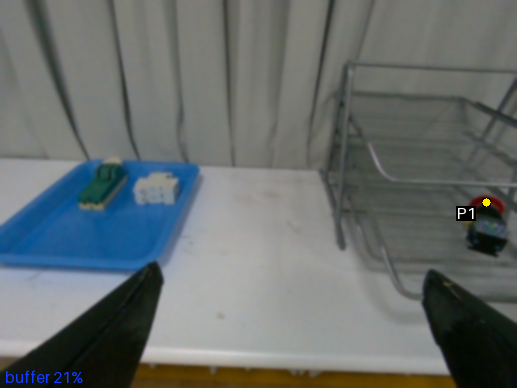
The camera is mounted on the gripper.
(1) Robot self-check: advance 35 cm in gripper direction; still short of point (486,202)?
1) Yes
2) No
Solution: 2)
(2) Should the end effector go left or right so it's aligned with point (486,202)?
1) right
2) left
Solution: 1)
